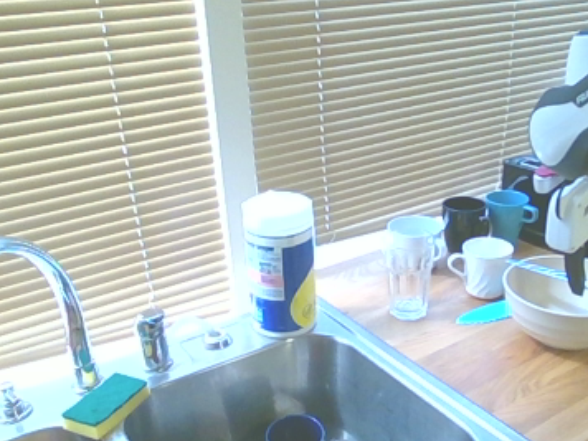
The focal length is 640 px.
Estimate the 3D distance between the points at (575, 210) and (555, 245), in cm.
5.0
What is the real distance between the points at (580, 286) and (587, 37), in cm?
32.3
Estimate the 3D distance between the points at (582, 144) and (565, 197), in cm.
15.4
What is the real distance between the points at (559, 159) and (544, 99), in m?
0.064
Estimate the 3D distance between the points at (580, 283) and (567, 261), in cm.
3.6
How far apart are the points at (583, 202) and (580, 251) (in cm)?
7.9
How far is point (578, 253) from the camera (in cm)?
81.7
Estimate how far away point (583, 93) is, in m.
0.602
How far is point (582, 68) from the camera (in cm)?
72.5
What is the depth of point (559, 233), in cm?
77.9
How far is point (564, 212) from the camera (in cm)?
76.6
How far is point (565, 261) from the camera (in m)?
0.843
